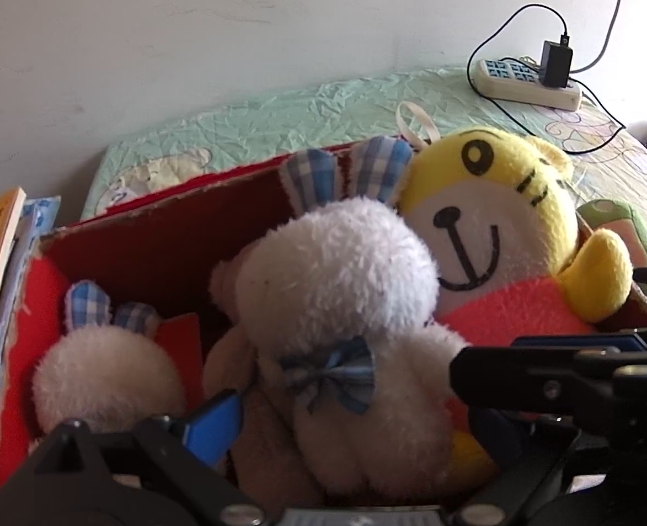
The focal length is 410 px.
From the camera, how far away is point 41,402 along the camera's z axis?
148mm

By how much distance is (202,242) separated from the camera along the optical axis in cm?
24.1

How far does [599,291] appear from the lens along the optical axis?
14.5 cm

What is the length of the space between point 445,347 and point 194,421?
9.1cm

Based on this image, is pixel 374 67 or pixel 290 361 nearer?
pixel 290 361

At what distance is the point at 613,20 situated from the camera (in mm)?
590

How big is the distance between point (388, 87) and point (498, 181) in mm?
475

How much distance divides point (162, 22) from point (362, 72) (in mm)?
323

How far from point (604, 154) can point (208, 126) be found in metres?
0.547

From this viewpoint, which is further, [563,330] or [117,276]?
[117,276]

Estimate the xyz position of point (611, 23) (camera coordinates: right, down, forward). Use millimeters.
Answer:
(579, -525, 595)

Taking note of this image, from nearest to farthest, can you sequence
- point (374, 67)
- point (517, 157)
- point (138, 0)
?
point (517, 157) → point (138, 0) → point (374, 67)

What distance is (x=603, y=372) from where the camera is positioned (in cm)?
7.4

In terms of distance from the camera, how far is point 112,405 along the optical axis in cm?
15.6

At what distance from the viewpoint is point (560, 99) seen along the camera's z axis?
514 mm

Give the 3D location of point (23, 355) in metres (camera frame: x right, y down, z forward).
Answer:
(-0.155, 0.042, 0.165)

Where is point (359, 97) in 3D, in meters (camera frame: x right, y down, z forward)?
(0.048, -0.240, 0.565)

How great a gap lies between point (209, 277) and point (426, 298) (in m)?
0.155

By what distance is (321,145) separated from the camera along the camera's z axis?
483 millimetres

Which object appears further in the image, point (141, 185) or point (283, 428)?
point (141, 185)

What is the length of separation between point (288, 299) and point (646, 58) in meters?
1.067

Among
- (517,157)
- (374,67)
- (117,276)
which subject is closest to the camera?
(517,157)

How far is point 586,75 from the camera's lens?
0.690m
